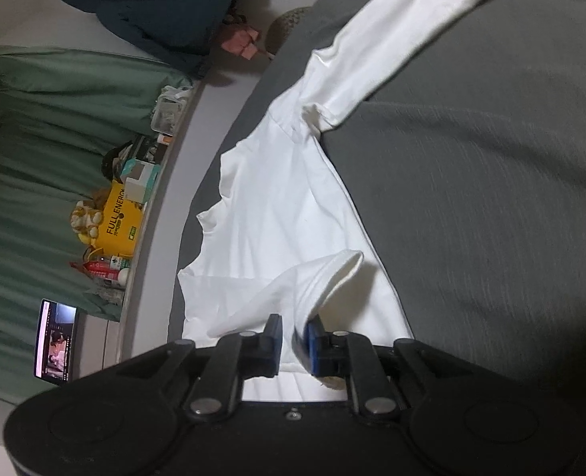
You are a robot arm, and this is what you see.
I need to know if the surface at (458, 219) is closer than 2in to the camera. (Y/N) N.
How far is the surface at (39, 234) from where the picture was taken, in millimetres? About 1162mm.
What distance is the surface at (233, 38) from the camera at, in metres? About 1.168m.
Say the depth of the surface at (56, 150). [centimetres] About 137.6cm.
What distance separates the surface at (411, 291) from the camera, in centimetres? About 13.3cm.
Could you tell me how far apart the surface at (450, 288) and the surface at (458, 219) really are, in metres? About 0.030m.
